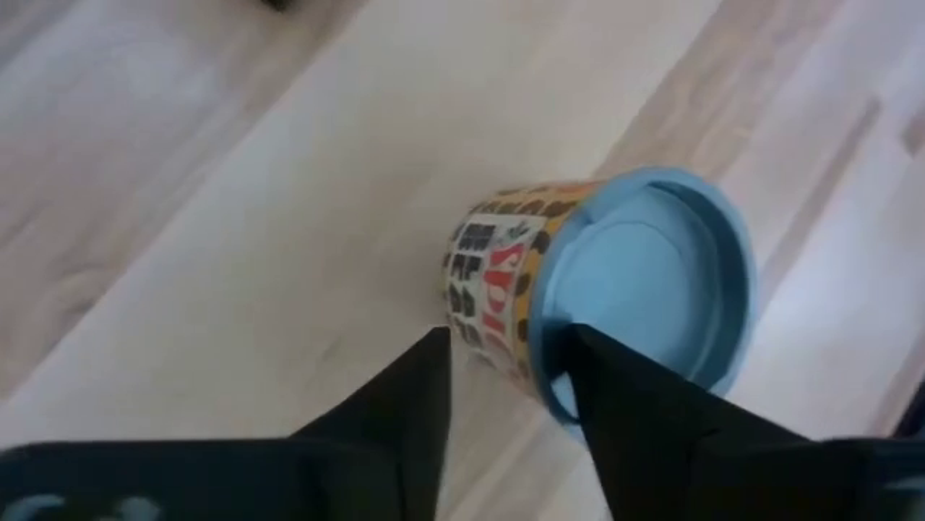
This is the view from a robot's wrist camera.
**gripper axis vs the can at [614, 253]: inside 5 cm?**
Yep.

